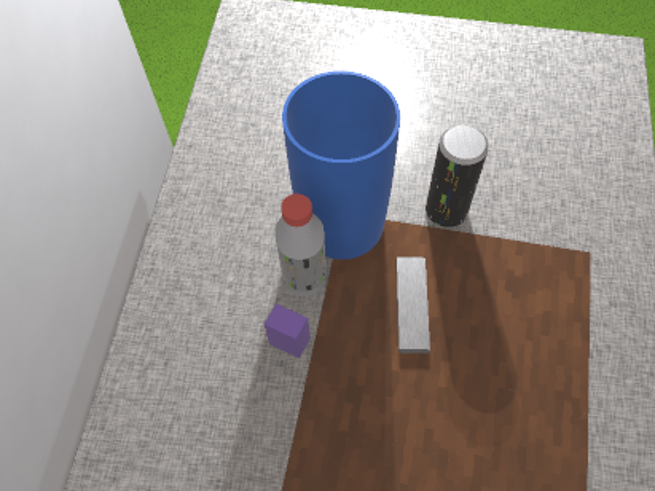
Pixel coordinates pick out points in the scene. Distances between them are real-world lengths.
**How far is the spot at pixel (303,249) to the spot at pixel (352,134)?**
15.8 cm

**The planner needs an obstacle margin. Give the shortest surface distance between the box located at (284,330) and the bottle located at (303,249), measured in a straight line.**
4.1 cm

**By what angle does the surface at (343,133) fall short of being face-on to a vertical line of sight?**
89 deg

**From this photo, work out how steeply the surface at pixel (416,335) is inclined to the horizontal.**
0 deg

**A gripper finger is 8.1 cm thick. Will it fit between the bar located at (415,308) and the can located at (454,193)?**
no

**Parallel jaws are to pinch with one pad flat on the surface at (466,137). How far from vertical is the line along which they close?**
0 deg

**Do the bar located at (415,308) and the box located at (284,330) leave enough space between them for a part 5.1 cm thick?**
yes

